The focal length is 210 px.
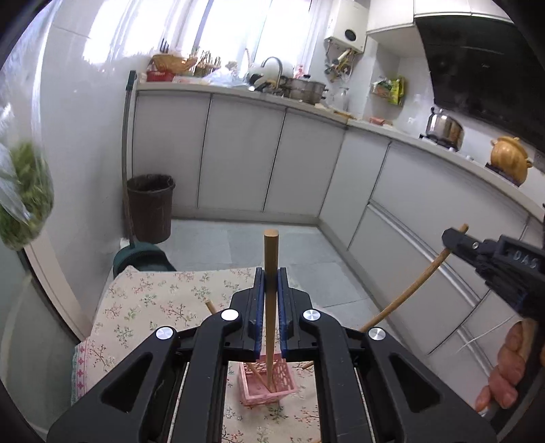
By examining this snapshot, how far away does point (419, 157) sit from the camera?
2.237 feet

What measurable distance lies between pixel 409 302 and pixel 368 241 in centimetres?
38.5

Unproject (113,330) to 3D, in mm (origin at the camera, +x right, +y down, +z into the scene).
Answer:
(-330, 223, 300)

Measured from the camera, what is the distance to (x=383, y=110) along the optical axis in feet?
4.38

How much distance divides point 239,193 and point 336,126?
2.322 feet

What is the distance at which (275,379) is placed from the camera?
28.9 cm

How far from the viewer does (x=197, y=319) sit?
1.300 feet

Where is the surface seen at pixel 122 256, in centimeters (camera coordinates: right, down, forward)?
(-61.4, 13.8, 69.4)

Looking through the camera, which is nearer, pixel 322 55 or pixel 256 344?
pixel 256 344

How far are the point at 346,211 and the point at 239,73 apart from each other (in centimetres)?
130.4

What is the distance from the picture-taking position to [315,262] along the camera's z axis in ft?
3.70

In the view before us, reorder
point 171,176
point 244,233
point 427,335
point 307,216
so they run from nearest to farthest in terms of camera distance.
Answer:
point 427,335
point 171,176
point 244,233
point 307,216

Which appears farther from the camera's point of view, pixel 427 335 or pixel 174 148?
pixel 174 148

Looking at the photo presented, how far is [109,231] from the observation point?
715 mm

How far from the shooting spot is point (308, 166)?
1.23m

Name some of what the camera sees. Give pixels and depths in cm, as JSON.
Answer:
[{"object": "floral tablecloth", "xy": [153, 303], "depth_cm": 39.1}, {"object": "pink openwork basket", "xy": [274, 396], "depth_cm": 21.8}, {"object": "wooden chopstick", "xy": [271, 252], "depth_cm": 10.6}]

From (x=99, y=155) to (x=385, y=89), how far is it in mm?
1781

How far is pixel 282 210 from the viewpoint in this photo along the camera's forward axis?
4.430ft
